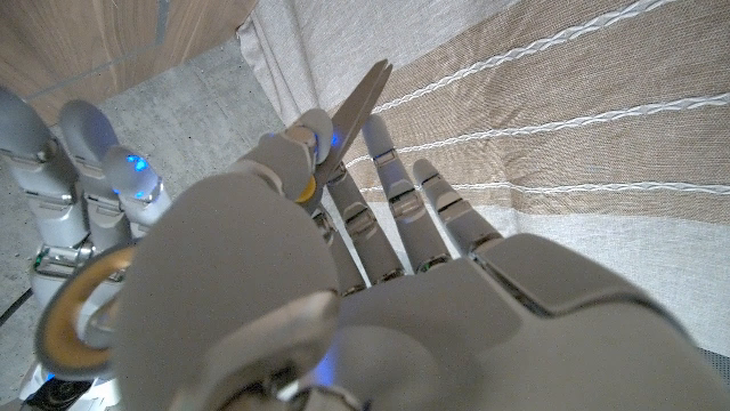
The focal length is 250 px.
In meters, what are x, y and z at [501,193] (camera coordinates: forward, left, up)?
(0.519, -0.289, 0.033)

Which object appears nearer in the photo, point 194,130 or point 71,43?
point 71,43

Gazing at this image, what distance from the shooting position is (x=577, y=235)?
1.506 feet

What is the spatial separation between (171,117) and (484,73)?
77.1cm

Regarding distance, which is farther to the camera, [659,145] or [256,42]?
[256,42]

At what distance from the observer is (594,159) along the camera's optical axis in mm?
369

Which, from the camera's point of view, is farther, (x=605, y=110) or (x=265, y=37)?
(x=265, y=37)

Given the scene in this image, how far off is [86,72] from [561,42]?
72.3 centimetres

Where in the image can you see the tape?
(72, 317)

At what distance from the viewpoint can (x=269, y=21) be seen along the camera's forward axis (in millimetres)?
632

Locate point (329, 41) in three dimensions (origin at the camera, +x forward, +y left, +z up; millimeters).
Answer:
(559, 68, 342)

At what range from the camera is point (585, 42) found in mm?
302

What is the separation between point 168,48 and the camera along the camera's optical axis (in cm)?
55.0

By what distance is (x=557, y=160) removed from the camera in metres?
0.40

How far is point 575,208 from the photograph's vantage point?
0.43m

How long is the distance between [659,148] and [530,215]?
0.638ft

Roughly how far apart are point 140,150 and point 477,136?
2.663 ft

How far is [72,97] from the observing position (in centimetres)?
48.7
